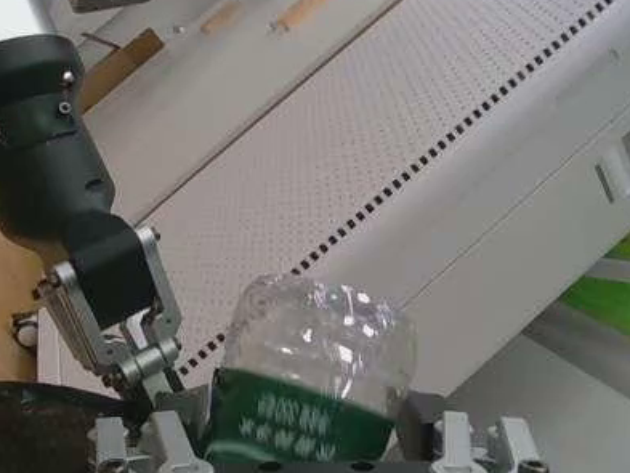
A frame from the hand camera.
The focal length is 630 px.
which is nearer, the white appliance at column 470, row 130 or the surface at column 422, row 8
The white appliance at column 470, row 130 sits closer.
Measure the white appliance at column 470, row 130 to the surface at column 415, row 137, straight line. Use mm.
My estimate is 67 mm.
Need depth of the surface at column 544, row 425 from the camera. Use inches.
Estimated at 36.5 in.
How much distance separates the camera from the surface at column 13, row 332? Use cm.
106.7 cm or so.
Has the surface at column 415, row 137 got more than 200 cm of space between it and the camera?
nope
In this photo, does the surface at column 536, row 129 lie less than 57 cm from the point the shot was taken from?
nope
